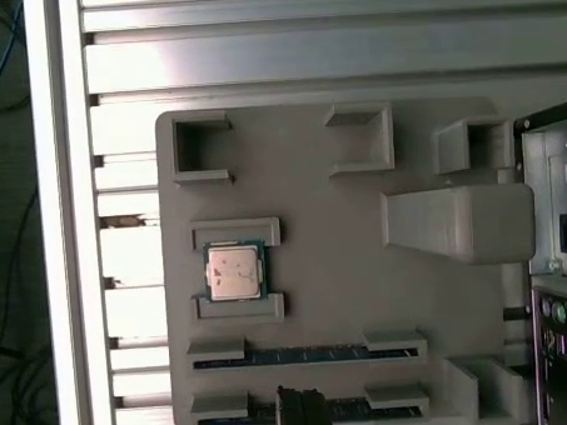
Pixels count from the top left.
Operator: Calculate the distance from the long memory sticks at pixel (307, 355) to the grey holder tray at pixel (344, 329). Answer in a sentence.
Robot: The direct distance between the long memory sticks at pixel (307, 355) and the grey holder tray at pixel (344, 329) works out to 0.03 metres.
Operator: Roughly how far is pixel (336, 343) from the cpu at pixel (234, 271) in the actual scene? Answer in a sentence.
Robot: The straight-line distance between pixel (336, 343) and the cpu at pixel (234, 271) is 0.08 metres.
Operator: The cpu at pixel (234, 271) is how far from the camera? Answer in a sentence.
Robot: The cpu at pixel (234, 271) is at a depth of 0.30 metres.
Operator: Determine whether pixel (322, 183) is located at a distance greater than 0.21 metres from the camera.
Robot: Yes.
